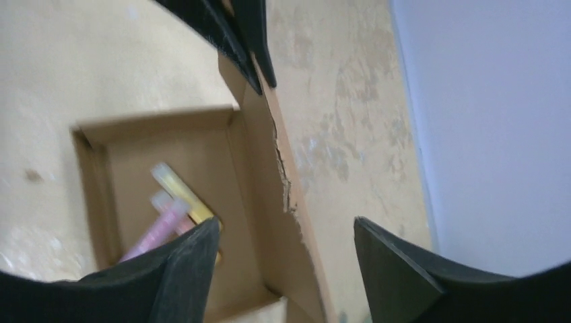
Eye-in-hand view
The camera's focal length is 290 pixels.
The distance between the camera and the spot at pixel [512, 261] comes out to forty-seven centimetres.
The distance between the camera and the spot at pixel [541, 260] comes out to forty-four centimetres.
The distance between the camera and the spot at pixel [17, 70] comes out to thirty-six centimetres.
The distance between the camera and the spot at pixel [382, 278] comes out to ten centimetres.
The distance between the camera and the spot at pixel [194, 96] comes out to forty-four centimetres.
The distance between the camera and the spot at pixel [60, 276] comes out to thirty-three centimetres.
A string stretched from the spot at pixel [60, 276] to the spot at pixel [512, 261] would measure sixty-five centimetres.
